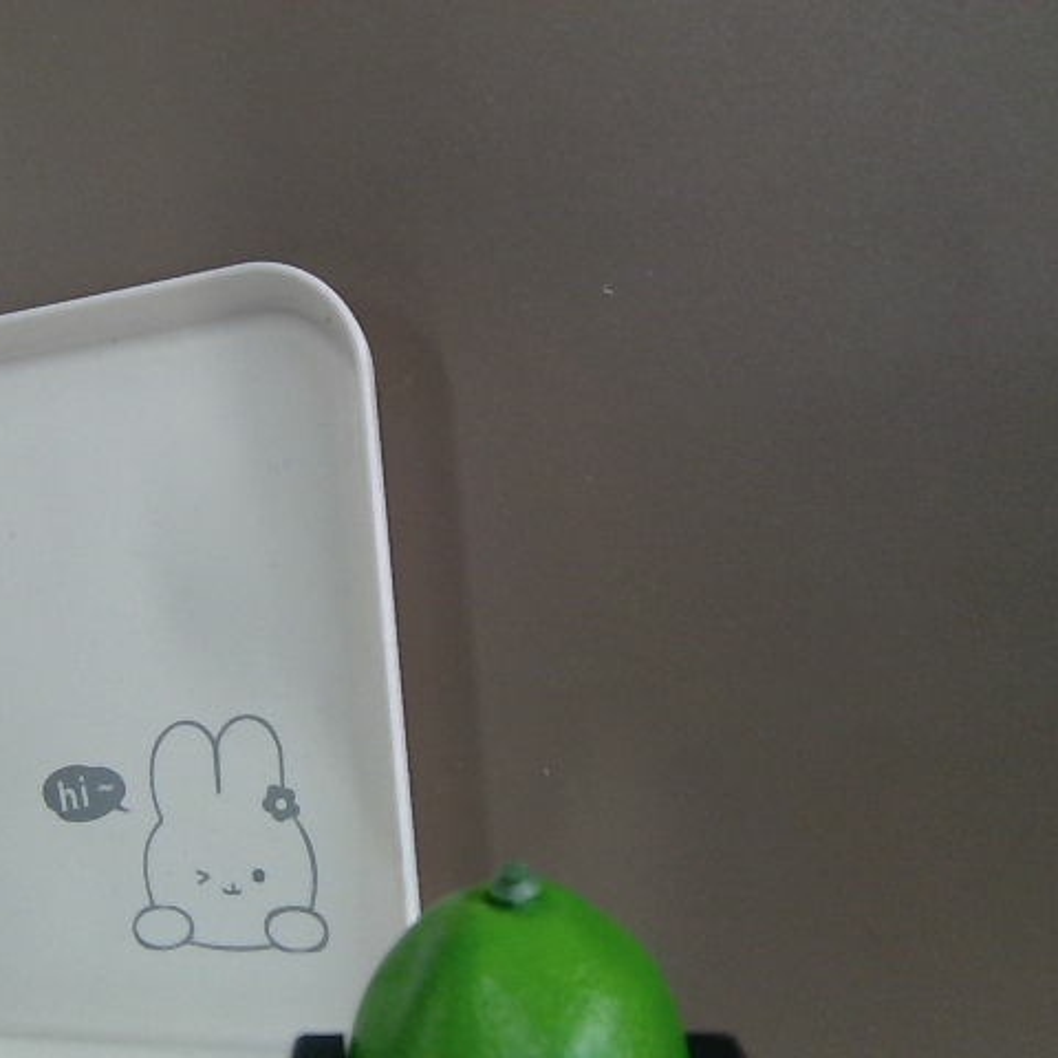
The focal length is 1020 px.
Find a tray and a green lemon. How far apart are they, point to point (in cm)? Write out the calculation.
Tray: pixel (62, 765), depth ~ 29.9 cm
Green lemon: pixel (514, 968), depth ~ 13.2 cm
Offset across the image ~ 11.9 cm
Depth offset = 29.9 - 13.2 = 16.7 cm
Distance = sqrt(offset across the image**2 + depth offset**2) = sqrt(11.9**2 + 16.7**2) = 20.5 cm
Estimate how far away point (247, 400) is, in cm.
28.6
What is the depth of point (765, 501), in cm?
24.1
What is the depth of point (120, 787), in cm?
29.2
